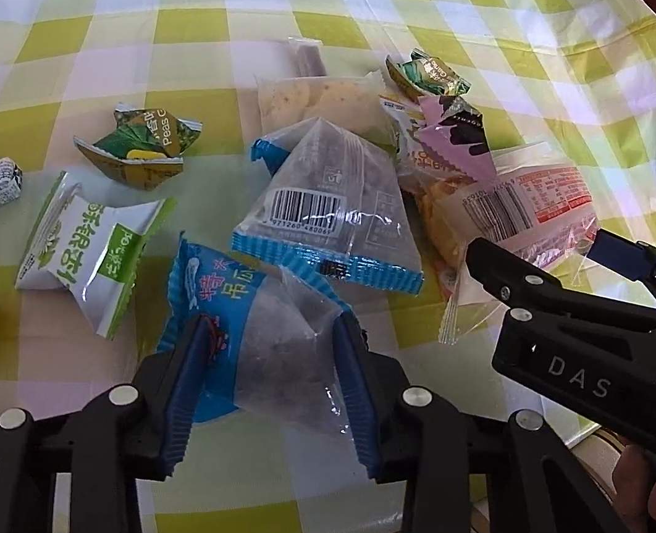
> Say the depth of the surface at <181, 145>. Give it in millimeters. Roughly is fine. Just the number.
173
> Would the surface at <110, 326> be farther from the viewpoint than the surface at <178, 133>?
no
> How far away does the surface at <181, 430> sit from the point where this was shot in millimeters? Roughly is fine. Just the number.
77
> Based on this photo, what's the distance between the surface at <309, 54> and the surface at <282, 409> in millimeters? Roughly is fine. Just the number.
215
> Judging by depth only, is the surface at <175, 488> nearer to the viewer than the surface at <309, 54>?
yes
> How far into the scene is the surface at <282, 409>, counting from the camera in millimeters? Roughly is fine. Just the number.
114
